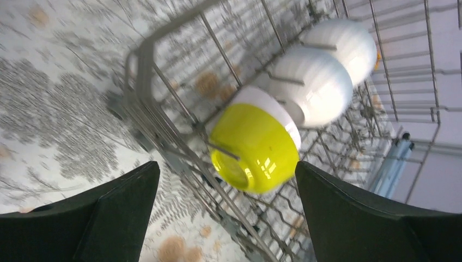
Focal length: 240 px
In camera terms, the target is the white bowl at pixel (315, 102): what left/right, up/down and forward/back move should the yellow-green bowl at pixel (249, 134) make to get there? Answer in meters. -> right 0.082 m, then up 0.038 m, then forward 0.043 m
Can you tell me if the yellow-green bowl at pixel (249, 134) is too wide for a gripper that opens to 0.2 m? -> no
